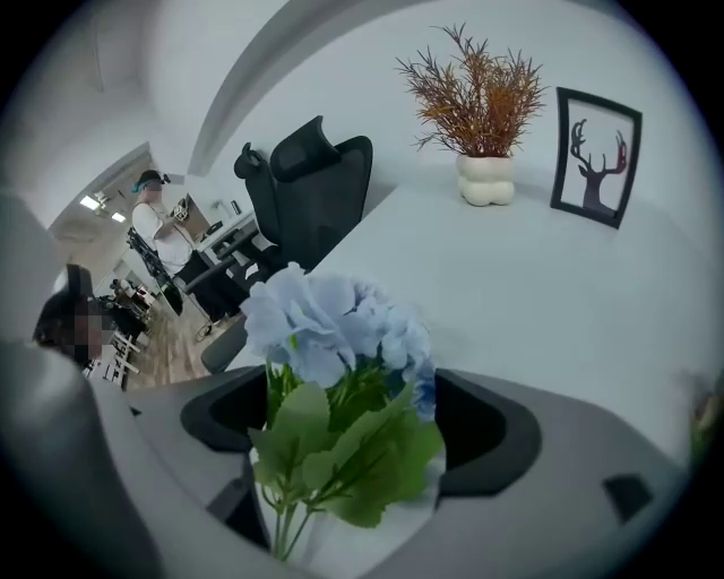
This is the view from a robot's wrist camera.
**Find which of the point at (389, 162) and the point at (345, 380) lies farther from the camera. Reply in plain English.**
I think the point at (389, 162).

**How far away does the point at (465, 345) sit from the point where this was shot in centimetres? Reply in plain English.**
12 centimetres from the camera.

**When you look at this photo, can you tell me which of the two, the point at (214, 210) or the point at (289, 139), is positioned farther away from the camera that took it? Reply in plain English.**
The point at (214, 210) is farther.

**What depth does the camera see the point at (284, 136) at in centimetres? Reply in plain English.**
The depth is 66 centimetres.

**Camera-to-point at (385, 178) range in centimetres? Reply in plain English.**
Somewhere near 62 centimetres.

